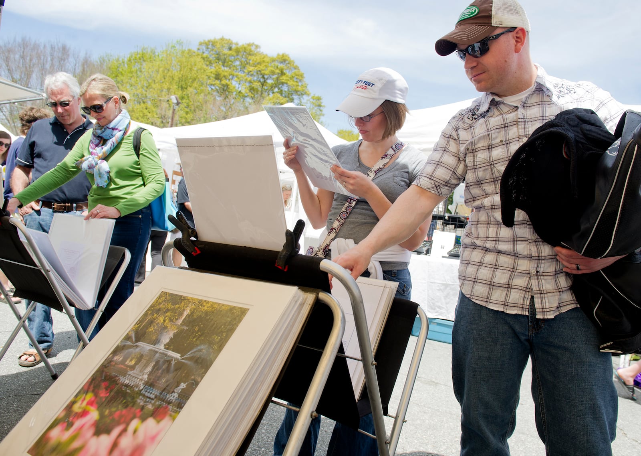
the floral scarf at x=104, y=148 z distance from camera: 255.3 centimeters.
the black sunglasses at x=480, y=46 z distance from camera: 145.3 centimeters.
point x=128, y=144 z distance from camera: 263.3 centimeters.
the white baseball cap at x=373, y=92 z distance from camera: 188.9 centimeters.
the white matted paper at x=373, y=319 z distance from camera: 150.2 centimeters.
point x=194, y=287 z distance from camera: 122.4 centimeters.
